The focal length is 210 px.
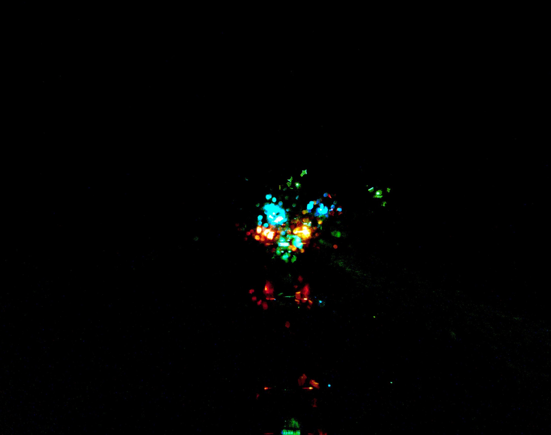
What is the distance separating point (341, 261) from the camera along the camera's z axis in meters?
6.68

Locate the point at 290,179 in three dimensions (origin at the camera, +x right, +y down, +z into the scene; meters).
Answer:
(2.63, -8.83, 49.58)

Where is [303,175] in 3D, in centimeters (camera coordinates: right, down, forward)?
(580, -969, 5023)

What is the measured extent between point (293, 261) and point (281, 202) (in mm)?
41864

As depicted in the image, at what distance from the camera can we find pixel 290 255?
729cm

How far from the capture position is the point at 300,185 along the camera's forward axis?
48134 mm

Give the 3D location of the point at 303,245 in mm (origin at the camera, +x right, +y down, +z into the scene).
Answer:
(867, 1044, 7358)

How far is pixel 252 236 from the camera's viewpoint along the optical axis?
19.5 meters

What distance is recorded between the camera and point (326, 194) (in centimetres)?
2525

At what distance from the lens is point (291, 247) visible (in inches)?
288

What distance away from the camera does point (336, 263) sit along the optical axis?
657 centimetres

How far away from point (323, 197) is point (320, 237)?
11441 millimetres

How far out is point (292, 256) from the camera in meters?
7.89

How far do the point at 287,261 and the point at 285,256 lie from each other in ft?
0.59

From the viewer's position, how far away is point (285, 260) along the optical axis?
7251mm

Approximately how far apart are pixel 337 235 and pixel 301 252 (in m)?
6.85
